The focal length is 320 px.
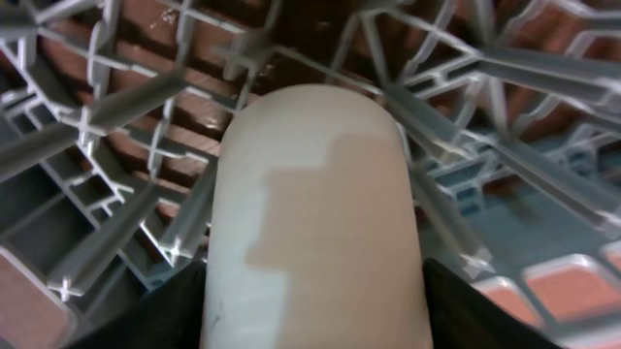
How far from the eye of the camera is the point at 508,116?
0.607 feet

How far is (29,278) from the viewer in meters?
0.164

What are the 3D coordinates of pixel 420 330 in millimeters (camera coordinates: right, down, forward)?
(28, 39, 78)

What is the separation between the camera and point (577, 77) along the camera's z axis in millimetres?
116

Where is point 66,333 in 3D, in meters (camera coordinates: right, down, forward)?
(-0.133, 0.089, 0.173)

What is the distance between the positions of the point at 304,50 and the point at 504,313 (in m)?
0.149

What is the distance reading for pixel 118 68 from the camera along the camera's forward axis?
0.169 metres

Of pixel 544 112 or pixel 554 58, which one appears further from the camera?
pixel 544 112

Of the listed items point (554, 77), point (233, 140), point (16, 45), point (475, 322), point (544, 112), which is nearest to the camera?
point (475, 322)

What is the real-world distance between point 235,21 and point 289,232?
0.130m

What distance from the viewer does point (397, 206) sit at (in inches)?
3.47

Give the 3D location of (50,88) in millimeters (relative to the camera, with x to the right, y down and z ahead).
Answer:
(-141, -47, 172)

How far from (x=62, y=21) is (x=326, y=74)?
0.137 meters

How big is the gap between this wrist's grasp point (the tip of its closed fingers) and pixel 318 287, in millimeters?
27

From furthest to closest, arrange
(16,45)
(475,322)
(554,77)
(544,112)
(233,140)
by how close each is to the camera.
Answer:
(544,112)
(16,45)
(554,77)
(233,140)
(475,322)

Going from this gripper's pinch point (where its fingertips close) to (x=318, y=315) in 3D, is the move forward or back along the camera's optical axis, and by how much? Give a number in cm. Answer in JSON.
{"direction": "back", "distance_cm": 2.7}

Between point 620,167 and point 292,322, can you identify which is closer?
point 292,322

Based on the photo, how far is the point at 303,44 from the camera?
169 mm

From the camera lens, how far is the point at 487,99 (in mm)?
175

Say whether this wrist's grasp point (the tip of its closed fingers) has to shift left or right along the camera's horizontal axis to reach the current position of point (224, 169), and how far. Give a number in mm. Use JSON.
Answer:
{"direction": "left", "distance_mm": 25}

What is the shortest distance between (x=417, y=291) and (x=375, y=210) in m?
0.024

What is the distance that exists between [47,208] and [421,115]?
0.211 metres

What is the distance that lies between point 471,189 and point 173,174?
194 millimetres

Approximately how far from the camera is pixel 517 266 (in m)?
0.170

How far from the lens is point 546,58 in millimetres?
131

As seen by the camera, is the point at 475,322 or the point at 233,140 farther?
the point at 233,140

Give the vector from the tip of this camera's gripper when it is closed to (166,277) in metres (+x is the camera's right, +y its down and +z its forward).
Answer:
(-0.101, 0.041, 0.131)
